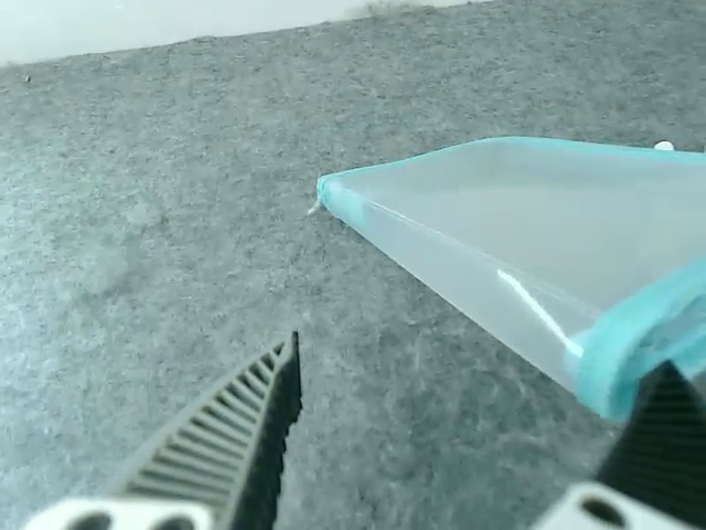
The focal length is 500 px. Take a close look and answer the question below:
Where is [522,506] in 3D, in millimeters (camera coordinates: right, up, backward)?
(70, -97, -204)

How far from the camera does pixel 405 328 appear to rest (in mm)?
245

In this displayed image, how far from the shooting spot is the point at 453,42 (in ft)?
1.142

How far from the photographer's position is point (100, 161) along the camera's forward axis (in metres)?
0.319

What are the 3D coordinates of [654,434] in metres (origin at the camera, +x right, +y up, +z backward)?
(0.053, -0.029, -0.087)

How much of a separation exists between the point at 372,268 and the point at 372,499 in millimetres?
111

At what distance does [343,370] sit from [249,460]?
0.506ft

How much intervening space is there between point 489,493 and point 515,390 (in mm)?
46

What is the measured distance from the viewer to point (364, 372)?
0.777ft

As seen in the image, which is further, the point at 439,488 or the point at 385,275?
the point at 385,275

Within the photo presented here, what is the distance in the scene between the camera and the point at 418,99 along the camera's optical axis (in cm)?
32.4

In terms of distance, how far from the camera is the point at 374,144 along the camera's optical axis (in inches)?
12.19

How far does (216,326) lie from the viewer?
25.7cm

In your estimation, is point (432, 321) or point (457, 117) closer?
point (432, 321)

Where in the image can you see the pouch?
[519,244]

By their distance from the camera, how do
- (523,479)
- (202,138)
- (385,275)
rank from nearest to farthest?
(523,479) < (385,275) < (202,138)

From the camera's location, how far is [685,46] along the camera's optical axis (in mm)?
329

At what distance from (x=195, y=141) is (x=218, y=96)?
41 mm
